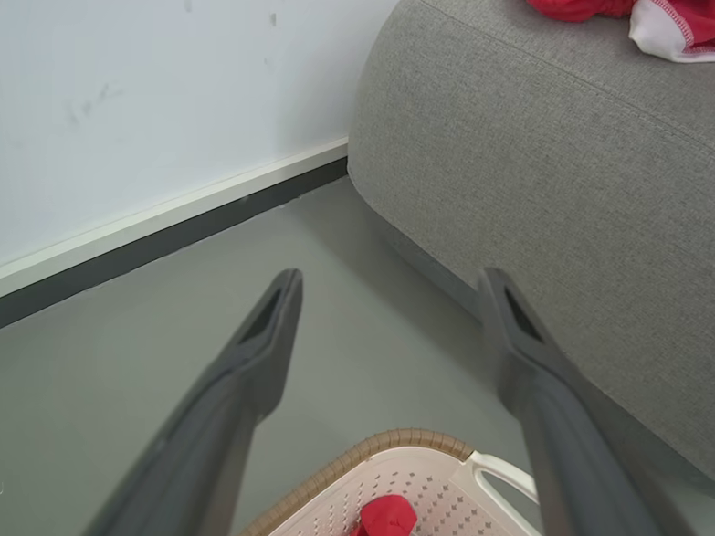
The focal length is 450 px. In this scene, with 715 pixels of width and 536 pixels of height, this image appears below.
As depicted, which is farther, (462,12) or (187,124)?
(187,124)

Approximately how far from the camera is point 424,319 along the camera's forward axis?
552mm

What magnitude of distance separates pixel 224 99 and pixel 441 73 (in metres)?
0.249

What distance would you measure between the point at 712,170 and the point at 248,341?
328 millimetres

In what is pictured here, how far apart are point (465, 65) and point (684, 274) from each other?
0.235m

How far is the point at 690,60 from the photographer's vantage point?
0.303 m

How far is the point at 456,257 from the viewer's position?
44.1cm

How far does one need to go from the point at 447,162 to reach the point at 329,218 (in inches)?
10.90

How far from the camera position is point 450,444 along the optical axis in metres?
0.302

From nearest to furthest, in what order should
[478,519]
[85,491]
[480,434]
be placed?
1. [478,519]
2. [85,491]
3. [480,434]

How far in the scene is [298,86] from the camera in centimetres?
55.1

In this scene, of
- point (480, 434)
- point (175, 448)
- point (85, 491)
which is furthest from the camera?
point (480, 434)

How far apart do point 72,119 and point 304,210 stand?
30.9 cm

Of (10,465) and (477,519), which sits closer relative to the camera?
(477,519)

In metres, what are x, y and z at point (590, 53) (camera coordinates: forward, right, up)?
(0.321, 0.178, 0.164)

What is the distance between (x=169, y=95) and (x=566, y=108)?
0.373 meters

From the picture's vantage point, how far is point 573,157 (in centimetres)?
32.3

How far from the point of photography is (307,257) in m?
0.599

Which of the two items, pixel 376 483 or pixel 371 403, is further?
pixel 371 403

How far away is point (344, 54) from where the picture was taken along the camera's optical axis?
1.861 ft

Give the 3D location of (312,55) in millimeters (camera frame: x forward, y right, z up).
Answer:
(535, -53, 257)

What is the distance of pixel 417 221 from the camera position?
1.505ft

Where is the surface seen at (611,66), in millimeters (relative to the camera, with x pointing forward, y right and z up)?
(313, 190, 151)
